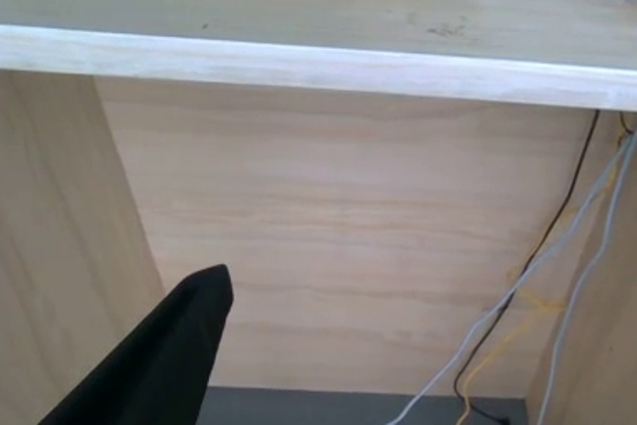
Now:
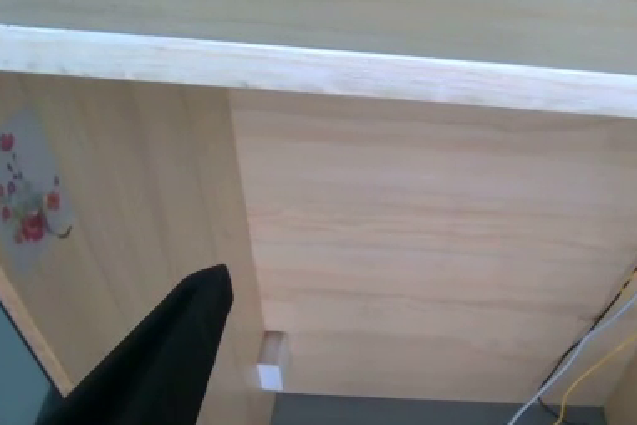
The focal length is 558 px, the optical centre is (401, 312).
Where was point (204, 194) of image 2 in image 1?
[58, 181]
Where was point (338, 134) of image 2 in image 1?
[208, 124]
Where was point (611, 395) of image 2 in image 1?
[530, 387]
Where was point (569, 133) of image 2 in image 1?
[434, 121]
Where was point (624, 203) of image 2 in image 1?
[504, 191]
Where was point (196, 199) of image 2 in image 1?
[44, 185]
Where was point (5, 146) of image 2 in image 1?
out of view
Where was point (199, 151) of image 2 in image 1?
[47, 138]
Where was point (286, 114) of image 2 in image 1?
[154, 105]
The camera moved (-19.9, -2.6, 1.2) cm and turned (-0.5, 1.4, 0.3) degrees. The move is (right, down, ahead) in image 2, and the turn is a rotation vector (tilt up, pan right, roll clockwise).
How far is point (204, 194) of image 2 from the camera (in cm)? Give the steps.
Match in image 1: (58, 181)
Lens distortion: small
Without the rotation = (58, 181) rotated by (0.5, -1.4, -0.3) degrees = (37, 176)
Shift in x = 37 − 204 = -167 px
Pixels from centre = 37 − 401 = -364 px
Depth = (focal length × move right − pixels from centre × move ahead) / shift = (558 × (-19.9) − (-364) × 1.2) / (-167) = (-11104.2 − (-436.8)) / (-167) = -10667.4 / (-167) = 63.9 cm
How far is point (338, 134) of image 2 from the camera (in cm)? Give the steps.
Match in image 1: (208, 124)
Lens distortion: small
Without the rotation = (208, 124) rotated by (0.5, -1.4, -0.3) degrees = (191, 118)
Shift in x = 191 − 338 = -147 px
Pixels from centre = 191 − 401 = -210 px
Depth = (focal length × move right − pixels from centre × move ahead) / shift = (558 × (-19.9) − (-210) × 1.2) / (-147) = (-11104.2 − (-252)) / (-147) = -10852.2 / (-147) = 73.8 cm
